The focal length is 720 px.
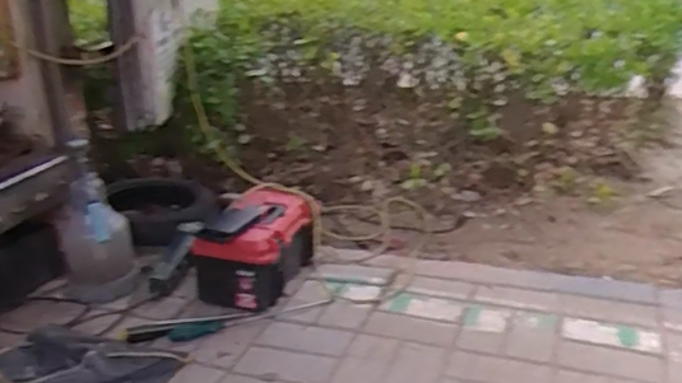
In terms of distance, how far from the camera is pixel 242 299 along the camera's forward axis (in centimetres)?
156.3

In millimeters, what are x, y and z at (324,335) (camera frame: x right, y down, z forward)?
(-35, 299, 1493)

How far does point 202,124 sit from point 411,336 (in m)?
0.884

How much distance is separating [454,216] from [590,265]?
0.412 m

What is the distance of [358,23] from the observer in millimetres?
2516

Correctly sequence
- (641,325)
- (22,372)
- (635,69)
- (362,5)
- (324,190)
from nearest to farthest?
1. (22,372)
2. (641,325)
3. (635,69)
4. (324,190)
5. (362,5)

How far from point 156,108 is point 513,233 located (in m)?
1.009

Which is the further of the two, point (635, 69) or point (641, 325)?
point (635, 69)

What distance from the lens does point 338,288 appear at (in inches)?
64.42

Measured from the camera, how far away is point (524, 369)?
1356 millimetres

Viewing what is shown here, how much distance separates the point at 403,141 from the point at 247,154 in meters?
0.519

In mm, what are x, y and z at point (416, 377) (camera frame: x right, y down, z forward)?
(141, 350, 1351)

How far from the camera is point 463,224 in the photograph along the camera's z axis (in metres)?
2.007

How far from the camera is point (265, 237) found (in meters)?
1.562

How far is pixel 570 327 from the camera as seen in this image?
1.473 metres

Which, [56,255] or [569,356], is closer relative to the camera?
[569,356]

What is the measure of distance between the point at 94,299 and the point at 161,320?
20.0cm

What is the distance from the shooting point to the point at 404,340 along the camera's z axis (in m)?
1.470

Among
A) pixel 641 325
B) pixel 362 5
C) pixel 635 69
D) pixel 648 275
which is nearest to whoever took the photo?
pixel 641 325

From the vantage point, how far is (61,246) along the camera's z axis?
68.69 inches

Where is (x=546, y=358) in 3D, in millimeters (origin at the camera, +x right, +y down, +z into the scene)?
(393, 320, 1381)

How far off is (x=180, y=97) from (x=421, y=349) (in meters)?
0.998
